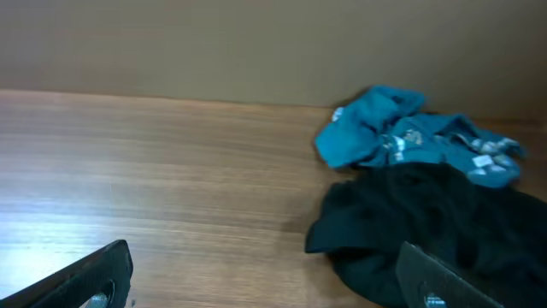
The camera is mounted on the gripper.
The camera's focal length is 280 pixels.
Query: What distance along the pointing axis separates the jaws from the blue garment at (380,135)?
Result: 35.8cm.
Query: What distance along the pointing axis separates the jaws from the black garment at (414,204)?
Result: 20.2cm.
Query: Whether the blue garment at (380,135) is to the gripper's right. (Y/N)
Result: Y.
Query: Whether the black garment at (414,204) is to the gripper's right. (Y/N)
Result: Y.
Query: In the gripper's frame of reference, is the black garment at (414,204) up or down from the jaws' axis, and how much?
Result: Down by 11.9cm.
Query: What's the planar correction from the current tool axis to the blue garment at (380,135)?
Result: Right by 17.9cm, then down by 9.2cm.
